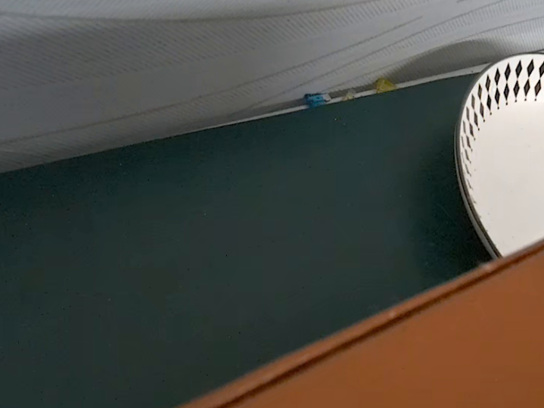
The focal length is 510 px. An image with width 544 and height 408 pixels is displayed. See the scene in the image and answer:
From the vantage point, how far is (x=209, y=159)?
1.060 feet

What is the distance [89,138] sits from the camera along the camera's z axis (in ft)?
1.055

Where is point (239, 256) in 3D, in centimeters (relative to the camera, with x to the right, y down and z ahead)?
(-1.5, 2.8, 29.6)

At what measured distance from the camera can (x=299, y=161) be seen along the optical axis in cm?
33.1

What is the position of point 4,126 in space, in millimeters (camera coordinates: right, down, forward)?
(-125, -34, 294)

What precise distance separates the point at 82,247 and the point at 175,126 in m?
0.090

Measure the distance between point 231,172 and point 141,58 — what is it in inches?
2.84

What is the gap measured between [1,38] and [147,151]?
8.6cm

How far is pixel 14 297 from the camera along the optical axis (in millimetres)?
273

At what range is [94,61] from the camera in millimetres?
282

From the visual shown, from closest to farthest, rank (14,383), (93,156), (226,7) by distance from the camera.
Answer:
(14,383) < (226,7) < (93,156)

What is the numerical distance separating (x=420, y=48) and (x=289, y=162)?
13.7 cm

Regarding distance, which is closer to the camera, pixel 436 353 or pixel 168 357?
pixel 436 353

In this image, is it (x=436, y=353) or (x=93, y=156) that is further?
(x=93, y=156)

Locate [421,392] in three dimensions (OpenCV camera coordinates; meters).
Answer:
(0.019, 0.023, 0.062)

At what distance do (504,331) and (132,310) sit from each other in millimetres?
234

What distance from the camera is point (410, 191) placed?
332 millimetres

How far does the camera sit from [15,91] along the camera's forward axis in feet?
0.920

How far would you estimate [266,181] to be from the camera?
321 millimetres

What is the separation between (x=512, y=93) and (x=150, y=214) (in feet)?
0.846

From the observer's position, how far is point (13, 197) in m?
0.295

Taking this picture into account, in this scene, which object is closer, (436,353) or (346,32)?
(436,353)

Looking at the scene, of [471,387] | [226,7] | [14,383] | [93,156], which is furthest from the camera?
[93,156]
